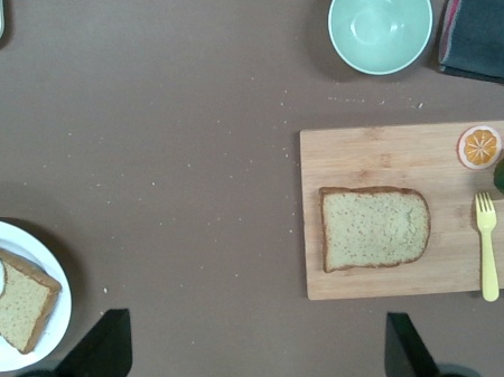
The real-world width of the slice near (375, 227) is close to 137 mm.
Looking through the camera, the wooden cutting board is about 564 mm away.
